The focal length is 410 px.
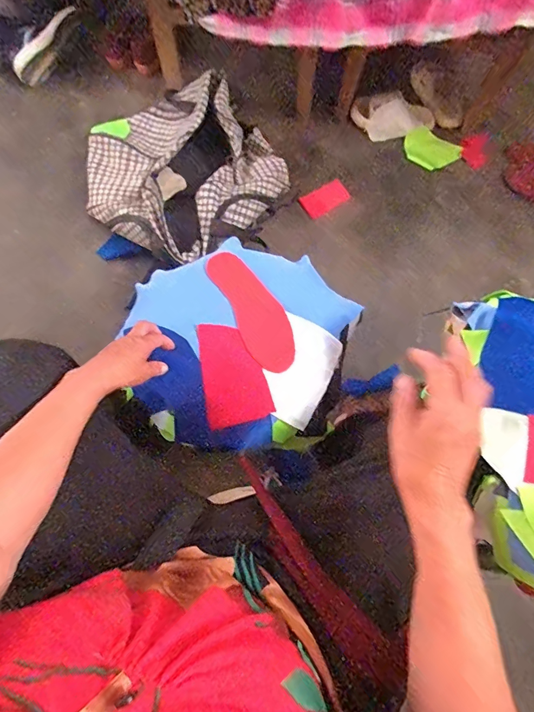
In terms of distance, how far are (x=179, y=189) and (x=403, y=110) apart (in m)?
0.65

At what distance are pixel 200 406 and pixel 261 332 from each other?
0.15 meters

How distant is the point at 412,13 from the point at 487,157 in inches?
21.10

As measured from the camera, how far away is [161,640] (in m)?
0.28

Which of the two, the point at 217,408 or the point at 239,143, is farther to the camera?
the point at 239,143

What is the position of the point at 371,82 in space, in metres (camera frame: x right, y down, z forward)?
(0.272, -0.714, 1.067)

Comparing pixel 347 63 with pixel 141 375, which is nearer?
pixel 141 375

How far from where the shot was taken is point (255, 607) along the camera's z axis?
0.34 metres

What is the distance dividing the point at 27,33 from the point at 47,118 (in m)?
0.18

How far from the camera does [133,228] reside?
929mm

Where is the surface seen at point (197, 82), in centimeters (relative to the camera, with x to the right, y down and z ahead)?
(-16.9, -66.9, 100.0)

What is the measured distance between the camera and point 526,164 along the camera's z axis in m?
1.14

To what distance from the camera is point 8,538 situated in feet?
1.22

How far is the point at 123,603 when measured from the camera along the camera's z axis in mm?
316

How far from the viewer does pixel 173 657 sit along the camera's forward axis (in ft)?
0.87

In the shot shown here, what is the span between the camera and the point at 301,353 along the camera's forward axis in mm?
620

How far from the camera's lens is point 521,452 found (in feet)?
1.34

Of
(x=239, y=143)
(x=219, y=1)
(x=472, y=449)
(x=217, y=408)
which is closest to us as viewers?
(x=472, y=449)

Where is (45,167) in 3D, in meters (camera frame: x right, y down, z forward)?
(-0.639, -0.544, 1.183)

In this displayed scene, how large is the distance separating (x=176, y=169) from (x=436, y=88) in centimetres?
72.1

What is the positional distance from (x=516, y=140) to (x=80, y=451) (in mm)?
1315

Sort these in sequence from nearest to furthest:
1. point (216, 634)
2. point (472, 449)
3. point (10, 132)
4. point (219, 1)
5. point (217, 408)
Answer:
point (216, 634), point (472, 449), point (217, 408), point (219, 1), point (10, 132)

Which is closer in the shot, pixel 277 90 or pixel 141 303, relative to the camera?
pixel 141 303
